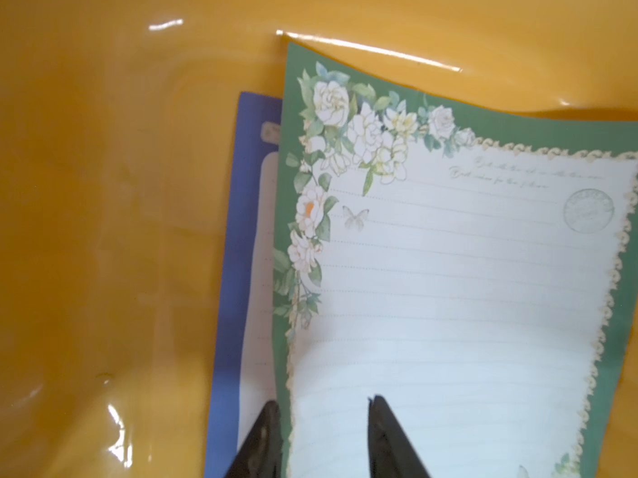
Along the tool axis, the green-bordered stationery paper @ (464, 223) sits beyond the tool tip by 4.9 cm.
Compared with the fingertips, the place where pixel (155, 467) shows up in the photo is lower.
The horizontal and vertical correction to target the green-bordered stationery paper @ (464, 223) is 5.6 cm right and 3.8 cm up.
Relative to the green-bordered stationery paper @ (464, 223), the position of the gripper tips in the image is lower.
